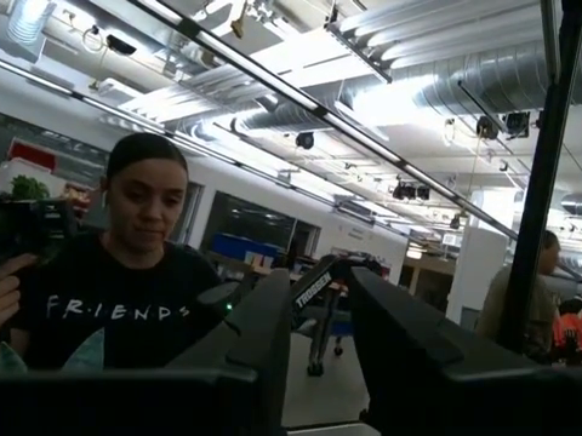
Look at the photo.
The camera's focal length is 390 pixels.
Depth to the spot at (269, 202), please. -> Approximately 17.7 ft.
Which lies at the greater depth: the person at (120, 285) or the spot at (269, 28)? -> The spot at (269, 28) is deeper.
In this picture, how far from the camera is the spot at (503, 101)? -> That's 9.1 ft.
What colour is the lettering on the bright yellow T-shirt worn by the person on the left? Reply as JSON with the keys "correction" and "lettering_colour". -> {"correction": "The T-shirt is black, not bright yellow", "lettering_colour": "white"}
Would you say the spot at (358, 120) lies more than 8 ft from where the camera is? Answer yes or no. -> yes
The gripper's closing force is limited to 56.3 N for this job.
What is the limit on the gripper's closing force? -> 56.3 N
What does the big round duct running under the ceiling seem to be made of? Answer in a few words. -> Shiny silver metal
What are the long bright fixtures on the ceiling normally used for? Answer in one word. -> Lighting
